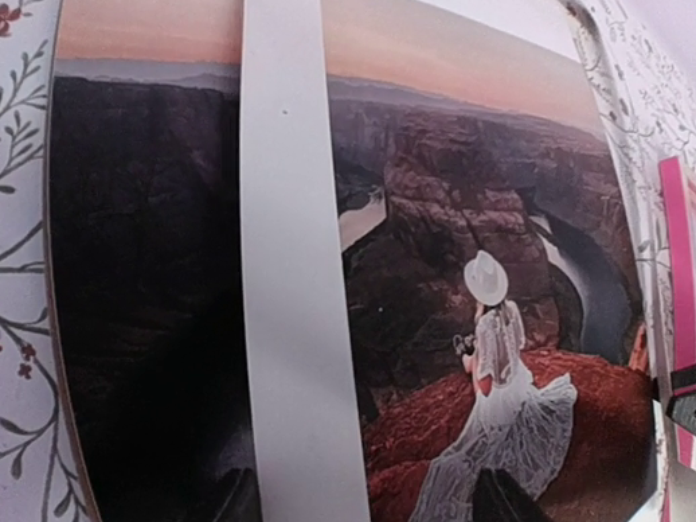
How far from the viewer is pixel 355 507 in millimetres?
132

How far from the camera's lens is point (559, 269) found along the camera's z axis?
0.208 metres

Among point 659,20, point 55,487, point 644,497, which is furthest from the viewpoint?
point 659,20

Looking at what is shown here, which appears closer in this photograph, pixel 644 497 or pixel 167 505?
pixel 167 505

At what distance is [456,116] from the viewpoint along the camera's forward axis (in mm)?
188

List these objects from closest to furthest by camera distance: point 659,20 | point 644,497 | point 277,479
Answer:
1. point 277,479
2. point 644,497
3. point 659,20

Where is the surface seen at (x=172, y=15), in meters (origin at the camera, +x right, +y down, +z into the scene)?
(-0.059, -0.081, 0.130)

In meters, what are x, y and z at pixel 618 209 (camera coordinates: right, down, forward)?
(0.171, -0.033, 0.254)

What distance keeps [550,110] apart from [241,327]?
20.7 centimetres

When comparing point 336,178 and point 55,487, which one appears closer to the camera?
point 55,487

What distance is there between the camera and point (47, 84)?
11.0cm

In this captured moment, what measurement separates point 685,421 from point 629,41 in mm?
351

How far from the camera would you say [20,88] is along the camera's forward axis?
0.346 ft

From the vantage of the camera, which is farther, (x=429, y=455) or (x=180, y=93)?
(x=429, y=455)

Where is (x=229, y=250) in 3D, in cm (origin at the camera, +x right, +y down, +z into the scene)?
(-3.4, -0.3, 12.9)

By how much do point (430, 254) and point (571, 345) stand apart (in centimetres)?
9.8

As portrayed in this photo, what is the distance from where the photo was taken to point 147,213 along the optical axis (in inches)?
4.68

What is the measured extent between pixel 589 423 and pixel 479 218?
0.124m

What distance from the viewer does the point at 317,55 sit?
0.156 m

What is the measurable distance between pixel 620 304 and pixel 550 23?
191mm

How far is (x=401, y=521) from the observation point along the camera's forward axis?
0.461 ft

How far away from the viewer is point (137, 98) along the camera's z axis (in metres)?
0.121

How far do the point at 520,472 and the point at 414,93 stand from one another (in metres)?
0.166
